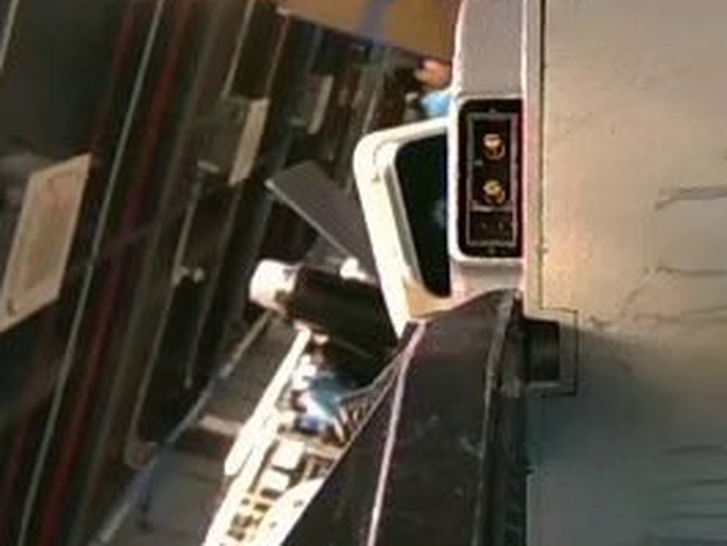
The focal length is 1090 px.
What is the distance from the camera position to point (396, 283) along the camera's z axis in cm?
25.9

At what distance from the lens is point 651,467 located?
0.095 metres

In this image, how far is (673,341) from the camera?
0.090 metres

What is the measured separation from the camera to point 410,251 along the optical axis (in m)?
0.257

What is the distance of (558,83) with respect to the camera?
9.4 cm

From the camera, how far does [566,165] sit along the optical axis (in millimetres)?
92

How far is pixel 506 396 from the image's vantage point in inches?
3.08

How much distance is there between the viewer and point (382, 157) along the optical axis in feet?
0.872

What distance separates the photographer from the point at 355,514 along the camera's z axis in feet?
0.228
